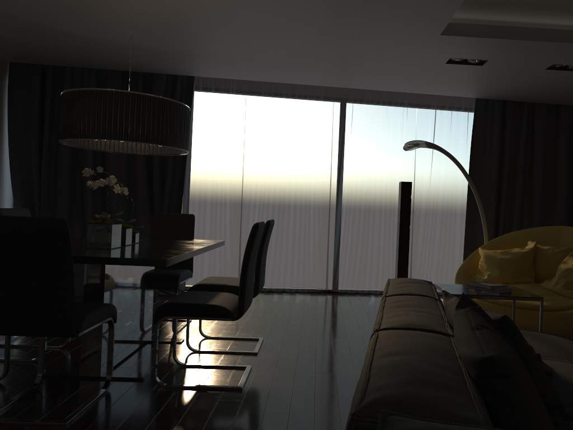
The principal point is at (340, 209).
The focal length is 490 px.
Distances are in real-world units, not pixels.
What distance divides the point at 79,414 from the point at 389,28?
328cm

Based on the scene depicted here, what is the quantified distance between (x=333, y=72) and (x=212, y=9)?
69.1 inches

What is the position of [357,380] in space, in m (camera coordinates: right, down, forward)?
(0.10, 1.07, 3.08)

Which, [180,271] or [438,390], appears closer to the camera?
[438,390]

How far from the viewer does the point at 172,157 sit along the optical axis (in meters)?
5.77

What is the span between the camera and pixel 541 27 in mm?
4116

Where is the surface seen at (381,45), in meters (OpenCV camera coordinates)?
(0.35, -1.42, 4.27)

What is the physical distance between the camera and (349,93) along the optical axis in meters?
6.28

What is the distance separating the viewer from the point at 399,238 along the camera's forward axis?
129 inches

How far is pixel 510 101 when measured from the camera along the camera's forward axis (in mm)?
6155

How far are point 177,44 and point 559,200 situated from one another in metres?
4.84

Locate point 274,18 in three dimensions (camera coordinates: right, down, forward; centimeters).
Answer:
(-50, -146, 376)

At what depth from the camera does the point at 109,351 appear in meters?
2.77

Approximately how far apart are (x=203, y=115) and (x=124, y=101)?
125 inches

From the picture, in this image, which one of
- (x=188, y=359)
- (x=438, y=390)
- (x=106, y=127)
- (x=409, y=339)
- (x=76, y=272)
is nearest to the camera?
(x=438, y=390)

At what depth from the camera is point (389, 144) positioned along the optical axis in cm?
639

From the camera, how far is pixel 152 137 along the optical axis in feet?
10.0

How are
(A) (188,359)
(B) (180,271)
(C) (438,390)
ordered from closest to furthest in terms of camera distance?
(C) (438,390)
(A) (188,359)
(B) (180,271)

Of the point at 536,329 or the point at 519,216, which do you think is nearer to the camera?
the point at 536,329

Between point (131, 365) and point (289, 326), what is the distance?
59.7 inches

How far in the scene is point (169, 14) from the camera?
3.78 meters

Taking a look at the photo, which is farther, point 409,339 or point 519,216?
point 519,216

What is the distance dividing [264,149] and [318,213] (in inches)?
41.0
